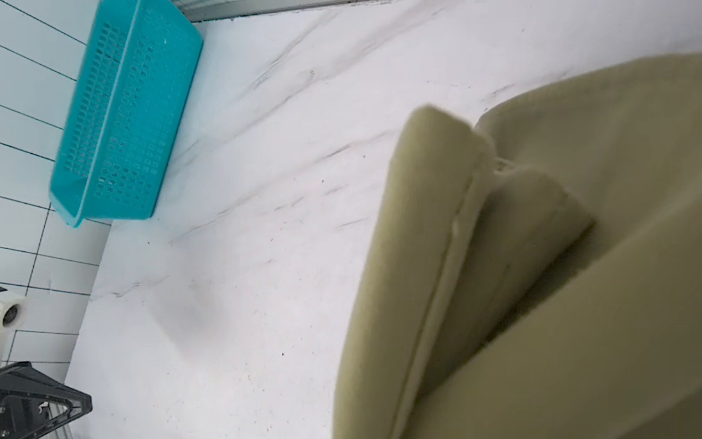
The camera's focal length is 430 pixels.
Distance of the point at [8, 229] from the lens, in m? 0.748
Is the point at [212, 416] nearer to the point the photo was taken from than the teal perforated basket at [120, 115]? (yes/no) Yes
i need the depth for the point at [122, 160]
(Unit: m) 0.612
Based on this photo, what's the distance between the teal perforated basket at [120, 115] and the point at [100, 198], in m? 0.109
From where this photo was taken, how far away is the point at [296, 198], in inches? 16.8
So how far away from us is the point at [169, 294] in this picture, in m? 0.558
